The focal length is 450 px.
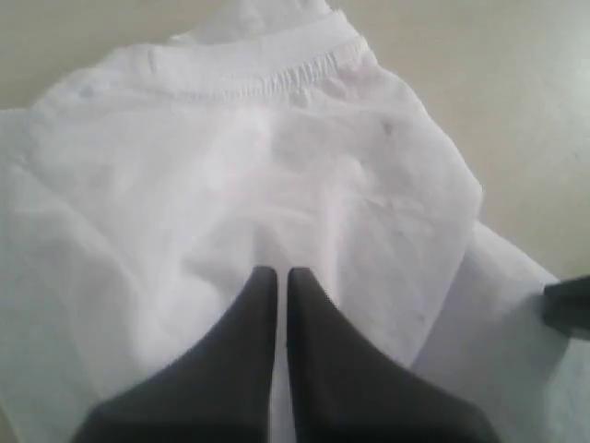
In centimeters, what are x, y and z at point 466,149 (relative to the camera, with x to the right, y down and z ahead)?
(10.1, -3.0, 26.7)

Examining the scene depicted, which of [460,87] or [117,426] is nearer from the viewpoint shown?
[117,426]

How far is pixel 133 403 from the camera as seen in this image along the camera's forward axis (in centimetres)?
6.2

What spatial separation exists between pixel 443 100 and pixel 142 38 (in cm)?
17.3

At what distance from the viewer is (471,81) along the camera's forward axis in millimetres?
281

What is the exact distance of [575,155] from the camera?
294 mm

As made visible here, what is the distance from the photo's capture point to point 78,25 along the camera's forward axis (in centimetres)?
23.4

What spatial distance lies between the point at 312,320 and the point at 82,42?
206 mm

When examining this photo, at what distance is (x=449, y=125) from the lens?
0.266 m

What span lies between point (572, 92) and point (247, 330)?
0.981 ft

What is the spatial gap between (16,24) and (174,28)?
2.99 inches

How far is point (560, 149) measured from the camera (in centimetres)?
29.2

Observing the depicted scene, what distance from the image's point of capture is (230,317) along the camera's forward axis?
0.319 feet

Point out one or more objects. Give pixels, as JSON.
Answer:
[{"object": "ribbed collar", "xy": [277, 79]}]

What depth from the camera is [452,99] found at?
27.3 cm

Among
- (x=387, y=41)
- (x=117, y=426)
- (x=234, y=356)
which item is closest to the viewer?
(x=117, y=426)

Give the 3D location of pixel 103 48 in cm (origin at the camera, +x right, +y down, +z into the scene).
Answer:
(-9.7, -7.8, 23.4)

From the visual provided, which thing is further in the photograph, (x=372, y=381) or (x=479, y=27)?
(x=479, y=27)
